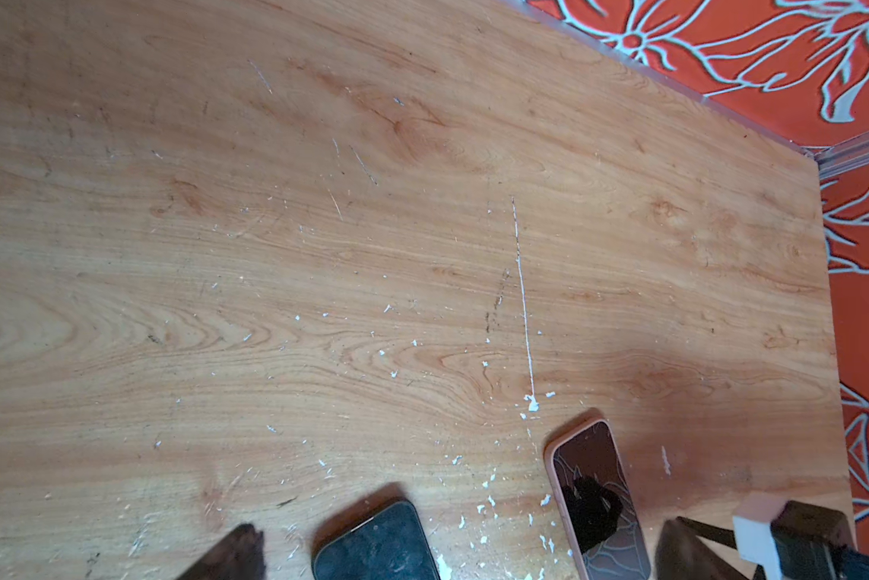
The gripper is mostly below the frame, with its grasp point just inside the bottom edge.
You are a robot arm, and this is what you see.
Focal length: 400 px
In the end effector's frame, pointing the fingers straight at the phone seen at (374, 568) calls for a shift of 5.1 centimeters to the left and 17.5 centimeters down.
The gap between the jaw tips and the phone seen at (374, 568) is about 21.2 centimeters.
